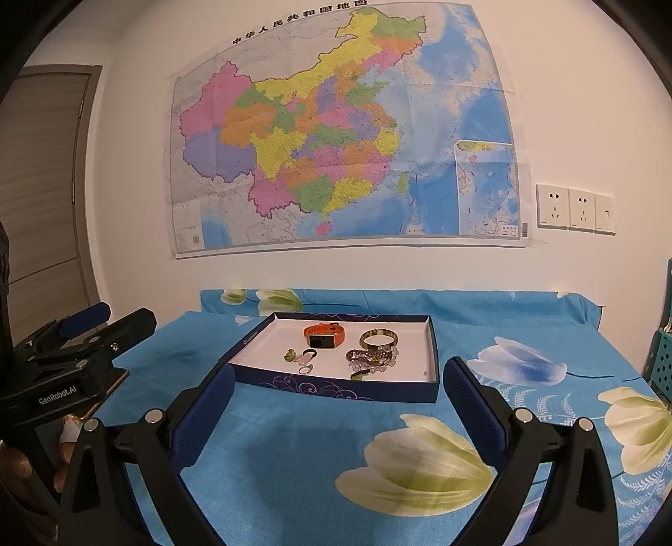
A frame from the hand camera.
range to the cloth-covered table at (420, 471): 18.1 centimetres.
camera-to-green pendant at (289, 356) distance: 37.9 centimetres.
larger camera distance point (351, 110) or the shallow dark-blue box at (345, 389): Point (351, 110).
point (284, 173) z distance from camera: 51.7 centimetres.
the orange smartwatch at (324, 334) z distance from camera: 40.6 centimetres.
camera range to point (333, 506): 15.7 centimetres.
